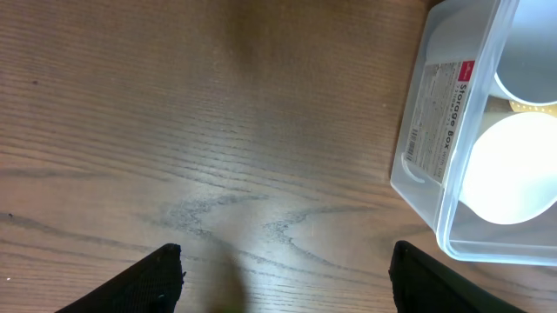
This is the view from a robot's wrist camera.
Looking at the spot at (233, 156) and the white cup near (513, 169), what sits nearer the lens is the white cup near (513, 169).
Taking depth into account, the white cup near (513, 169) and the container near (431, 140) are 52 mm apart.
The extra depth of the spot at (377, 139) over the container near (431, 140) is 54 mm.
Along the camera's viewing axis, the spot at (3, 106) is 221 mm out.
The distance between the lens and the spot at (3, 226) is 248 mm.
The spot at (45, 283) sits 268 mm from the camera.
Looking at the spot at (59, 48) and the spot at (391, 229), the one further back is the spot at (391, 229).
